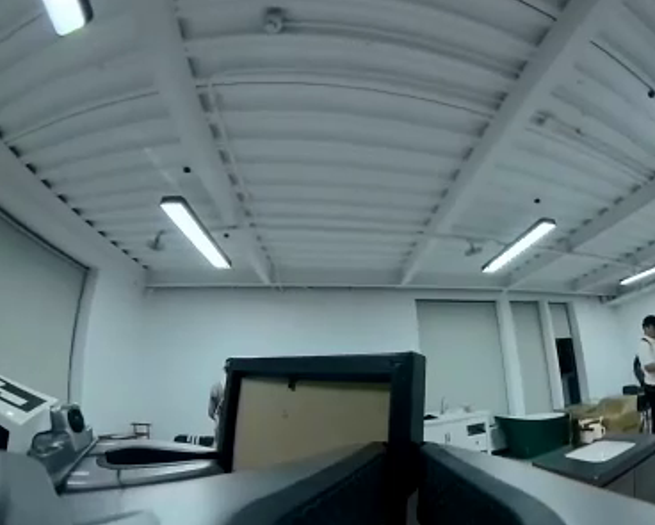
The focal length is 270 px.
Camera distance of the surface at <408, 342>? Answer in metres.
3.71 meters
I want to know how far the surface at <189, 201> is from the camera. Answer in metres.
2.60 meters
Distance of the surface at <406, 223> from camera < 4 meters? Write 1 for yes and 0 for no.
1
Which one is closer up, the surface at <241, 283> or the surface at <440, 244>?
the surface at <440, 244>
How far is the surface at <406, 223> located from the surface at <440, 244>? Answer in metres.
0.65 meters
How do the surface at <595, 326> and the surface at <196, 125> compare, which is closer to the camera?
the surface at <196, 125>
